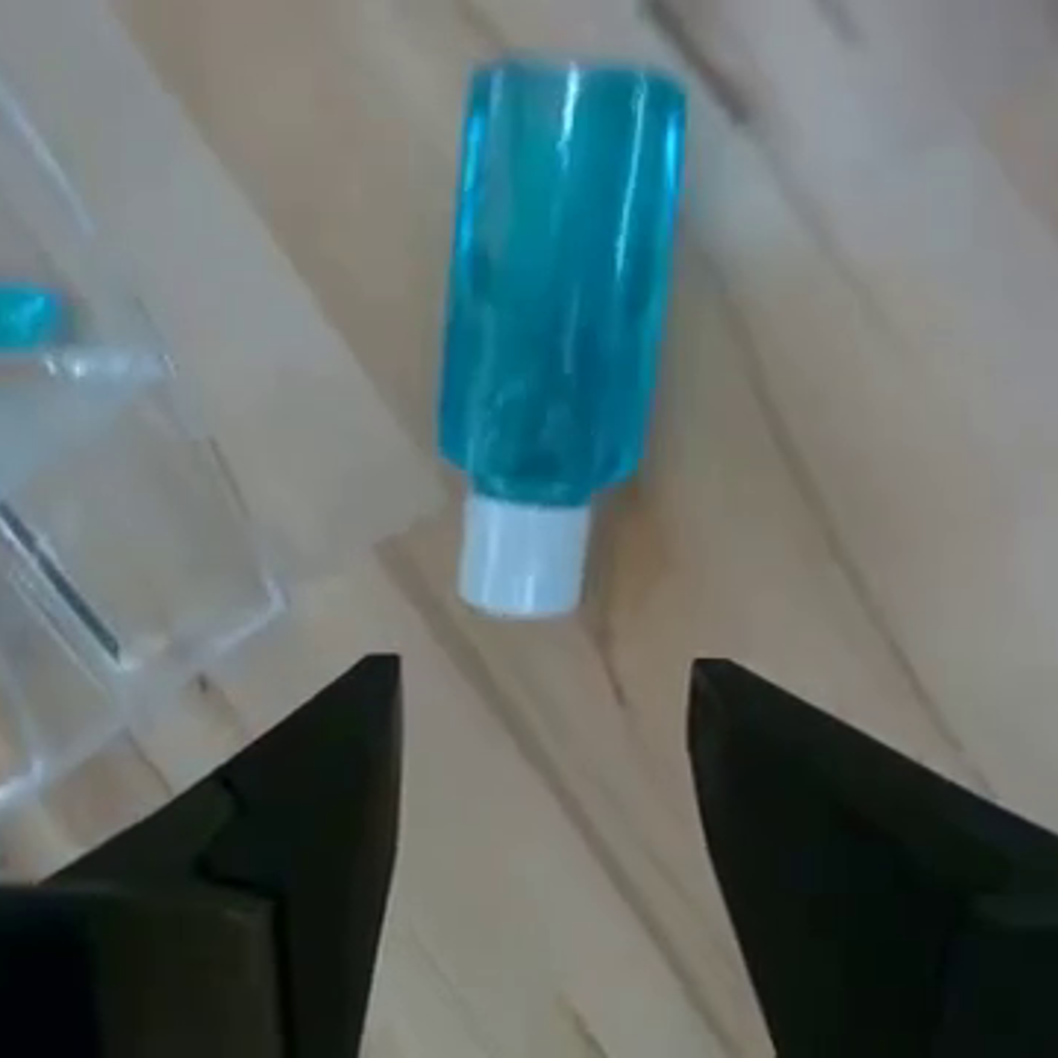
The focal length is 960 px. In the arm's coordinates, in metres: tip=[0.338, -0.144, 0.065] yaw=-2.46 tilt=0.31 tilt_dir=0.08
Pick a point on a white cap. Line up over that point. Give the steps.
White cap: pixel (524, 542)
Spot straight below the gripper: (615, 559)
Gap right in the image ≈ -0.013 m
Gap up in the image ≈ 0.006 m
Image right, in the arm's axes = (cos(yaw), sin(yaw)) = (cos(-2.46), sin(-2.46)) = (-0.777, -0.630)
Image up, in the arm's axes = (-sin(yaw), cos(yaw)) = (0.630, -0.777)
Move = gap right · image right + gap up · image up = -0.013 · (-0.777, -0.630) + 0.006 · (0.630, -0.777) = (0.014, 0.004) m
Goal = tip + move = (0.338, -0.144) + (0.014, 0.004) = (0.352, -0.140) m
Length of the move = √(0.014² + 0.004²) = 0.015 m
Lined up to begin with (within 0.02 m)? 0.015 < 0.02, so yes
